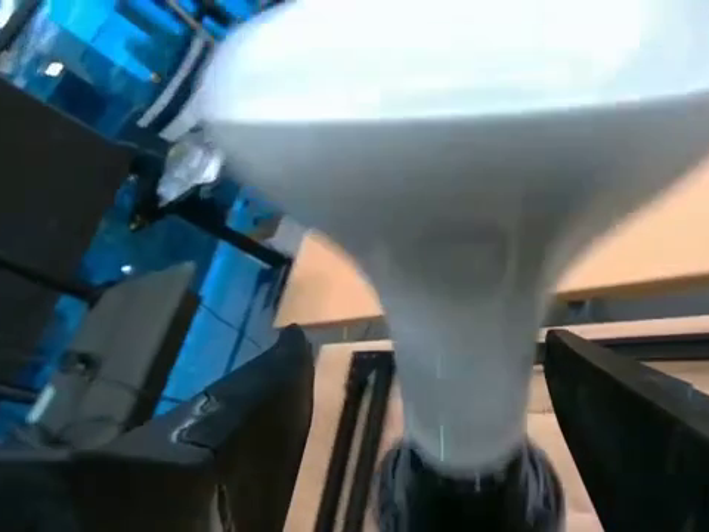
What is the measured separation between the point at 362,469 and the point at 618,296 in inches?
15.37

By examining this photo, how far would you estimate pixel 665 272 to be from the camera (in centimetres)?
45.5

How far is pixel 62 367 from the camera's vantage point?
3.411ft

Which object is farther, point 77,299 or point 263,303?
point 263,303

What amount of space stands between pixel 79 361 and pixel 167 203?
54.72 inches

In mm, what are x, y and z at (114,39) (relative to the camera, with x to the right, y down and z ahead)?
(-1341, -1272, 2780)

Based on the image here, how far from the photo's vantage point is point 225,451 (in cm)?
6.2

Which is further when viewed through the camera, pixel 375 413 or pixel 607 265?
pixel 375 413

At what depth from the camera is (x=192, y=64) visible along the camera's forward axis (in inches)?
84.26

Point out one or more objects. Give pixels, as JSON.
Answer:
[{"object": "socket", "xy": [468, 485]}]

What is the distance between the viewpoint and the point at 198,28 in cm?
234.1

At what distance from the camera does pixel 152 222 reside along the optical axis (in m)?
2.496

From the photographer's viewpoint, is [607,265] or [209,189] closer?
[607,265]

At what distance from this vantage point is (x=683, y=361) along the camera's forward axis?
420mm

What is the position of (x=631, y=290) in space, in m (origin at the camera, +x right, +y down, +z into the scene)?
(0.290, 0.025, 0.482)

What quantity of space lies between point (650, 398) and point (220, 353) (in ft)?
8.951

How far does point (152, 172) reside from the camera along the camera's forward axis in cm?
244.8

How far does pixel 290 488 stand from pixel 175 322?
0.814 m
